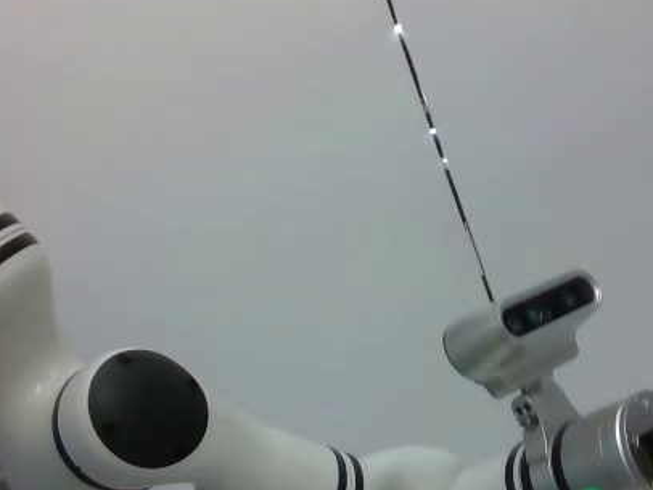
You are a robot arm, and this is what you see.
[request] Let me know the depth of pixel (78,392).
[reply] 46.4 cm.
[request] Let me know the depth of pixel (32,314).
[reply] 48.3 cm.
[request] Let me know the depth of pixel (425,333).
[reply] 83.2 cm.
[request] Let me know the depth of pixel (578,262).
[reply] 82.5 cm.
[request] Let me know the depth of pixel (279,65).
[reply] 87.7 cm.
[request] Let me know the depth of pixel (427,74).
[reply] 86.4 cm.
